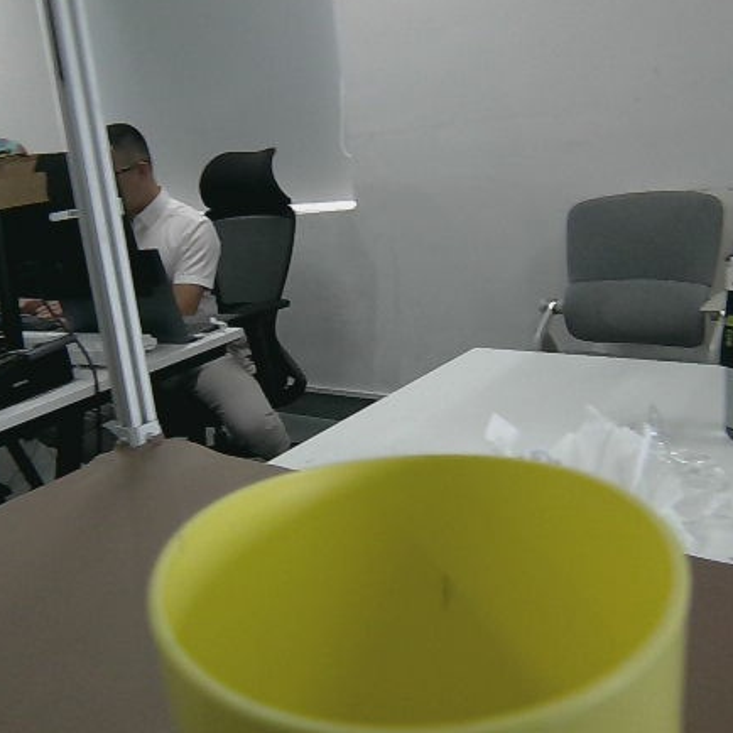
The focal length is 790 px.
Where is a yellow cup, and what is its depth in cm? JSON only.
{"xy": [455, 593], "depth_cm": 13.0}
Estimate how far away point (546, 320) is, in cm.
234.9
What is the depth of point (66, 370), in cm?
152.4
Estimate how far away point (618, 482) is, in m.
0.749
